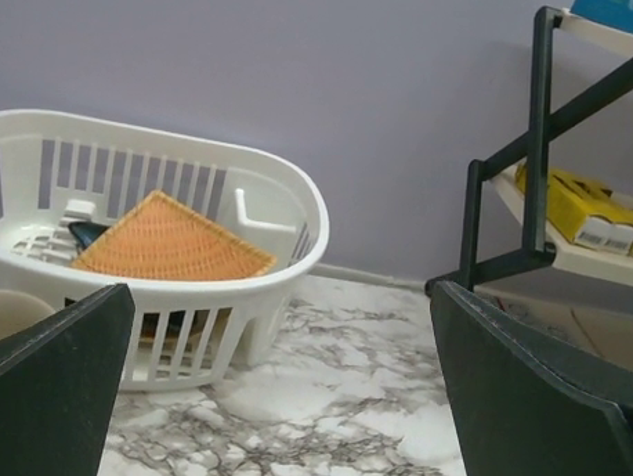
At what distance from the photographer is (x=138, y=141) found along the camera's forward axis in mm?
691

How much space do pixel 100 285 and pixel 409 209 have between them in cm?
51.0

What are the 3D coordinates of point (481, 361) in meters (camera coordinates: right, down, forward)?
(0.034, 0.026, 0.114)

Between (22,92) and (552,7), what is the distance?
660 millimetres

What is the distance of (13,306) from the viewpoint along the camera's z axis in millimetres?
419

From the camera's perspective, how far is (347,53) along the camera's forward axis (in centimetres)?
68.9

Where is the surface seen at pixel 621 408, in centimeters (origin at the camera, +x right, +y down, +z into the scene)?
(3.7, 2.1, 6.6)

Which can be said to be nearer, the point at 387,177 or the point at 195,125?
the point at 195,125

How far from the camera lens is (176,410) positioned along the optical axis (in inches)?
21.13

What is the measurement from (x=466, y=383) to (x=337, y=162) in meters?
0.659

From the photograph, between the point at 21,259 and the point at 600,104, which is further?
the point at 600,104

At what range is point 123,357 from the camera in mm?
144

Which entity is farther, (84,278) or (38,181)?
(38,181)

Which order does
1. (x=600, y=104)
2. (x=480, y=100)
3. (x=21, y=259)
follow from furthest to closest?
(x=480, y=100) > (x=600, y=104) > (x=21, y=259)

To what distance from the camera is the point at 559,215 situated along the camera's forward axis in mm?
590

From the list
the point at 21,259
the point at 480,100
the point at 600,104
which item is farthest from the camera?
the point at 480,100

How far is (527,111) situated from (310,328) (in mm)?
425

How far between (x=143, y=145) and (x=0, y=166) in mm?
169

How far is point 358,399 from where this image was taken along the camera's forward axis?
0.620 m

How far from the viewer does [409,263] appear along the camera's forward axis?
0.871 meters

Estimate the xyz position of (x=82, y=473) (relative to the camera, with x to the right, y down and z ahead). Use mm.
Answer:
(-51, 51, 116)

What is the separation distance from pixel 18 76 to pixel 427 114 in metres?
0.532

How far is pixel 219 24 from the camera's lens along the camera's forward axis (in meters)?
0.653
